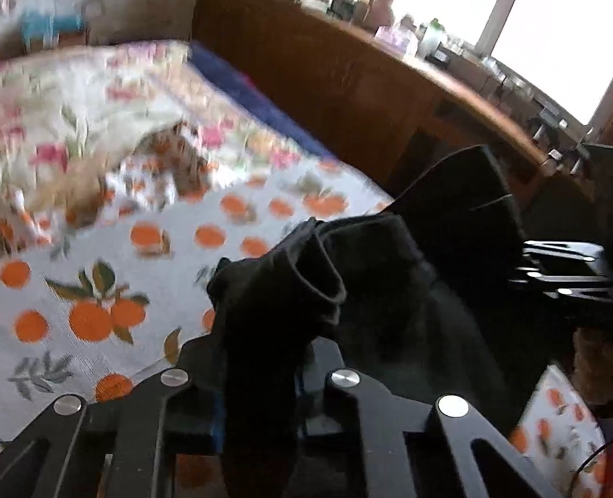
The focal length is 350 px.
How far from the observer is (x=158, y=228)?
22.3 centimetres

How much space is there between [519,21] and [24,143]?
1788 mm

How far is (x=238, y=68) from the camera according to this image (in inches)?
60.62

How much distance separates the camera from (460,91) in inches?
43.05

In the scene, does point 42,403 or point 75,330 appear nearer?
point 42,403

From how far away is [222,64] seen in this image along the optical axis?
1053 mm

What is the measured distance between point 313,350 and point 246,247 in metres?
0.156

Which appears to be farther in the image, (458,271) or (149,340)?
(458,271)

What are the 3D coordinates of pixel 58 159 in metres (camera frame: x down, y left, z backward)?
(-0.166, 0.464, -0.533)

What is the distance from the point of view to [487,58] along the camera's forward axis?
48.83 inches

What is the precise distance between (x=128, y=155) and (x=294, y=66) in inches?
39.38

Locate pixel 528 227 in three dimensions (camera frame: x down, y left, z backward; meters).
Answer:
(-0.038, -0.481, -0.651)

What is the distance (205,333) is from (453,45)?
1.577 meters

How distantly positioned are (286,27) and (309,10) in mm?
128

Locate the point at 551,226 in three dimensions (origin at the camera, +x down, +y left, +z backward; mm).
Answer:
(-38, -518, -611)

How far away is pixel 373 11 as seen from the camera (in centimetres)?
124.4

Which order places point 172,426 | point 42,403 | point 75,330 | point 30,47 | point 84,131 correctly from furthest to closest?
point 30,47, point 84,131, point 75,330, point 42,403, point 172,426

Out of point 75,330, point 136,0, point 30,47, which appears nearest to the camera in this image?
point 75,330

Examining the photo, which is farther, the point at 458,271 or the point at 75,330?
the point at 458,271

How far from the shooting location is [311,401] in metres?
0.077

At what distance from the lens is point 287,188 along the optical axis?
304mm

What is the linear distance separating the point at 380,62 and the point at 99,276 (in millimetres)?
1238

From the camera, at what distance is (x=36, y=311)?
15.1cm
